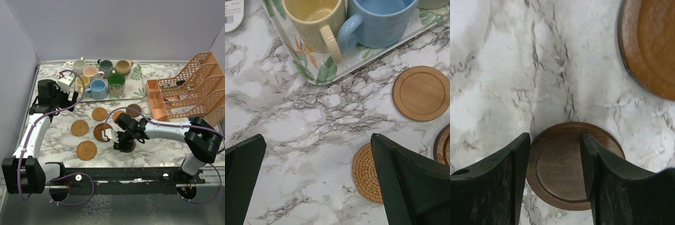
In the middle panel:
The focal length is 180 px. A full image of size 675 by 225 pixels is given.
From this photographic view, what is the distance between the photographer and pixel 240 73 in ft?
1.104

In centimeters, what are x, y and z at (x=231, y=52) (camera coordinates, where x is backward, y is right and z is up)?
(-34.2, -20.5, 11.6)

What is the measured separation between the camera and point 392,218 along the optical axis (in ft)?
0.353

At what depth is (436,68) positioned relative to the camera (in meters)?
0.308

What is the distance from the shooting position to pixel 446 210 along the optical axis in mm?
63

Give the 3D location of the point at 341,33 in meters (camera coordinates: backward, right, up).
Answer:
(-0.247, 0.005, 0.106)

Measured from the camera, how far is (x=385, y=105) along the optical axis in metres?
0.309

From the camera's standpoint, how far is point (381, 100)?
0.310 metres

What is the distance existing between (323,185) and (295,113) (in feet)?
0.433

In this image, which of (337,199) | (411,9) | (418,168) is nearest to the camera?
(418,168)

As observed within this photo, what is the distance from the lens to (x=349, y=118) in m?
0.312

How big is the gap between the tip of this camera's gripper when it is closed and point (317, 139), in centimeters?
16.8

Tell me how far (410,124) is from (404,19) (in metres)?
0.155

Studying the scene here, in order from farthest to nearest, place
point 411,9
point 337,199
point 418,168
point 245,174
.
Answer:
point 337,199 → point 411,9 → point 245,174 → point 418,168

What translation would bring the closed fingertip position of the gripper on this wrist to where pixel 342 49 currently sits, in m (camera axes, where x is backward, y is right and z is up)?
(-0.130, 0.024, 0.114)

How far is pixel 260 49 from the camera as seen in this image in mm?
338

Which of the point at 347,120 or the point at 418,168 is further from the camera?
the point at 347,120

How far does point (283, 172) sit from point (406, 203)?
264mm

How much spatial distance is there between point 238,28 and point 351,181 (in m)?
0.354

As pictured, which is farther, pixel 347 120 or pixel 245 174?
pixel 347 120

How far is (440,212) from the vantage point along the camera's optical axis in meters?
0.067

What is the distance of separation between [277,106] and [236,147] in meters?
0.227

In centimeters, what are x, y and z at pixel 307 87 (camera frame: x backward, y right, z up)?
(-32.3, -5.4, 4.3)

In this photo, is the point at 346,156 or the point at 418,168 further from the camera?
the point at 346,156

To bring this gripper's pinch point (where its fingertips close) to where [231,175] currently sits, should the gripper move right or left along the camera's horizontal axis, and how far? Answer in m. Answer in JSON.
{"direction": "left", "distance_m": 0.040}

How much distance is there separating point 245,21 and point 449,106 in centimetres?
39.6

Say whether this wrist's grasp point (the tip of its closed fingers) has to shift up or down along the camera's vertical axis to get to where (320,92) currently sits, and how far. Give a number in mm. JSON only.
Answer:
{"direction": "up", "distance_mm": 56}
